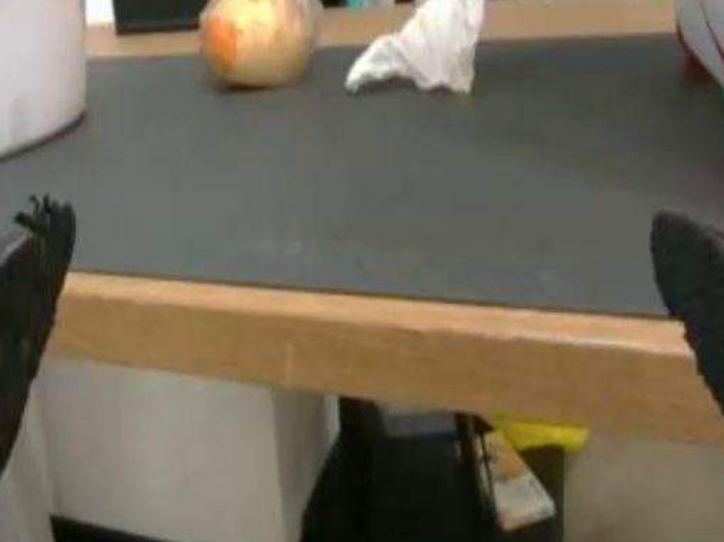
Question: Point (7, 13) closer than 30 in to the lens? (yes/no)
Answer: Yes

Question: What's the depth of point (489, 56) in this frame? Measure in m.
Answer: Approx. 0.539 m

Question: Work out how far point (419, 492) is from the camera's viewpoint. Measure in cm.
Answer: Approx. 132.0 cm

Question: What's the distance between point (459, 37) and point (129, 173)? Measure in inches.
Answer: Approx. 9.1 in

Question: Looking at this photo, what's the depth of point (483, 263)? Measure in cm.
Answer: Approx. 26.4 cm

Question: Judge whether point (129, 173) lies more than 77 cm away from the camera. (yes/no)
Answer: No

